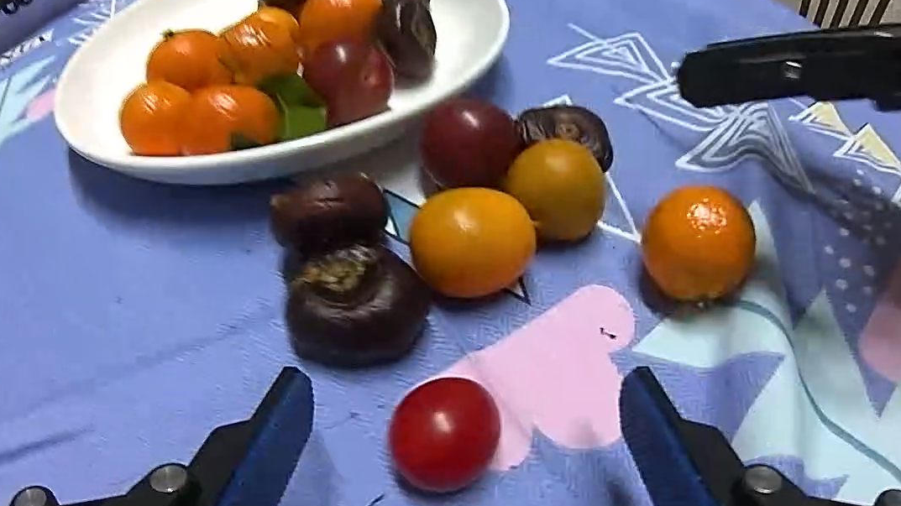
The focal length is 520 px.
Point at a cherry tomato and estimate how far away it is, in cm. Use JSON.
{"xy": [445, 434], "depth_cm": 12.2}
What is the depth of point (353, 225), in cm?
16.3
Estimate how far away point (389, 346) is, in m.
0.147
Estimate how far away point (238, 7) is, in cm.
31.0
